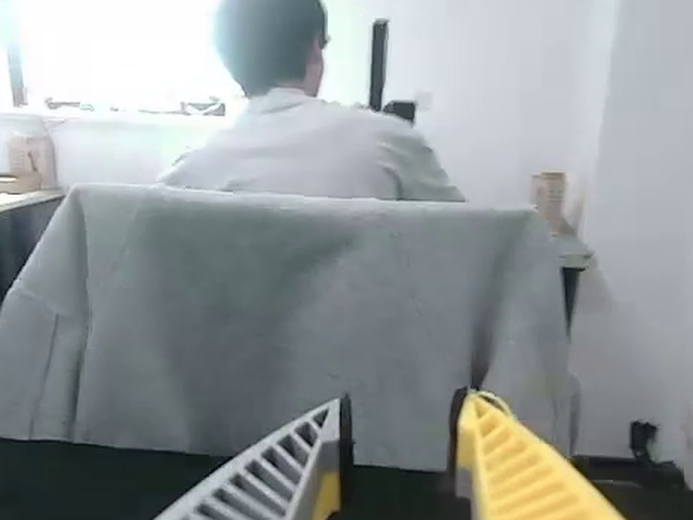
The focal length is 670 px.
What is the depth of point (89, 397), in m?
0.647
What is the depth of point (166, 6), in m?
2.462
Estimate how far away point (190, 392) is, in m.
0.657
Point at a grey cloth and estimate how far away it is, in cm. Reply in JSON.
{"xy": [177, 320], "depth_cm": 64.0}
